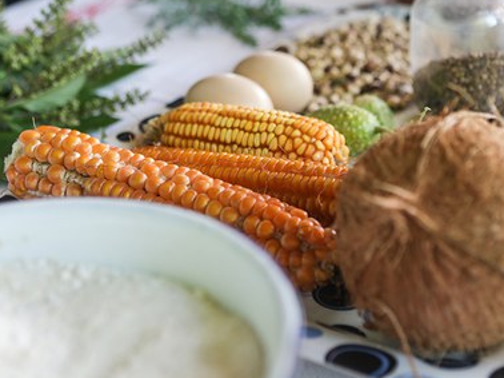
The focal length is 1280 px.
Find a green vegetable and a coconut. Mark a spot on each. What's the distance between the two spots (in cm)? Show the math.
Green vegetable: at (223, 8), depth: about 107.1 cm
Coconut: at (454, 233), depth: about 60.4 cm
Gap in the image plane: about 19.6 cm
Depth gap = 107.1 - 60.4 = 46.7 cm
Total distance = sqrt(gap in the image plane^2 + depth gap^2) = sqrt(19.6^2 + 46.7^2) = 50.6 cm
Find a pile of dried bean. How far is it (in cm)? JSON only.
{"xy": [358, 60], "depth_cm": 92.4}
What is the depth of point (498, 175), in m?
0.612
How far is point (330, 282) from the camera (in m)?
0.685
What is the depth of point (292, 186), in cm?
72.9
